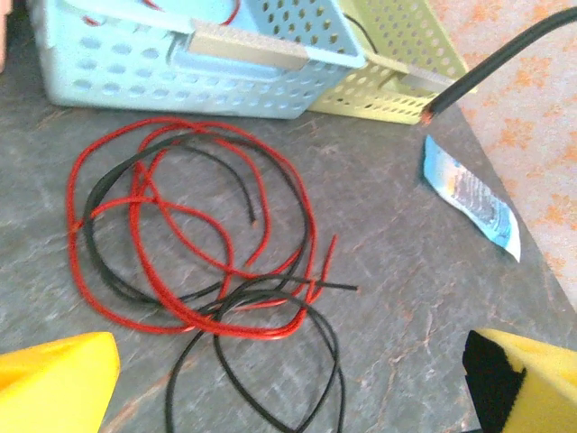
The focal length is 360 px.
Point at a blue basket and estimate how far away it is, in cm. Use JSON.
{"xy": [113, 53], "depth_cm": 18.1}
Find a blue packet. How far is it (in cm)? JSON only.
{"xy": [455, 184], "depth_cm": 43.1}
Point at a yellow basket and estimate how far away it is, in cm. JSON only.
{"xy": [411, 74], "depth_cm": 31.1}
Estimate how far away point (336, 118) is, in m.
0.366
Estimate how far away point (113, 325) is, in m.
0.177
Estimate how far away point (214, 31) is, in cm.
18.2
